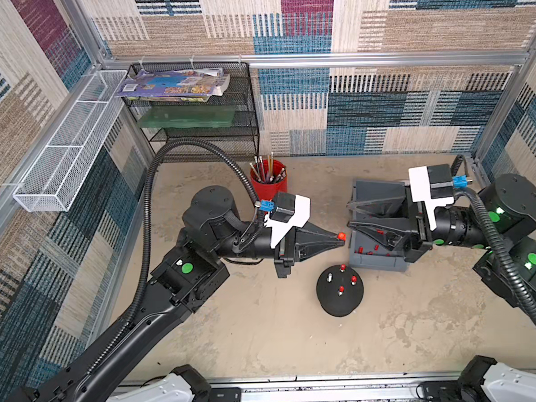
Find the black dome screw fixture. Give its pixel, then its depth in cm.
(340, 288), 78.4 cm
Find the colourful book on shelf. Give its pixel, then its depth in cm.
(192, 84), 83.6 cm
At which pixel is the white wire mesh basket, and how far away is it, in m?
(51, 182), 0.713 m
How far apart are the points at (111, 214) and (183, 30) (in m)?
0.564
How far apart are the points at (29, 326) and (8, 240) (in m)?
0.191
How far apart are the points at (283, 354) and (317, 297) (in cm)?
15.5
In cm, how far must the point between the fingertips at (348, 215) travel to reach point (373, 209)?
4.7
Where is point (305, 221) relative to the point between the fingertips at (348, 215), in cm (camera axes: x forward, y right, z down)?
-3.0, -6.1, 0.5
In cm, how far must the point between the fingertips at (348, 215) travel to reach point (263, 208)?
12.0
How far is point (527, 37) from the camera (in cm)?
93.7
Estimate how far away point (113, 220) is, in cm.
101.9
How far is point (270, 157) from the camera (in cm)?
100.9
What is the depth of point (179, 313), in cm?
44.7
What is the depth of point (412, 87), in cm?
106.5
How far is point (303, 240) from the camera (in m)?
0.492
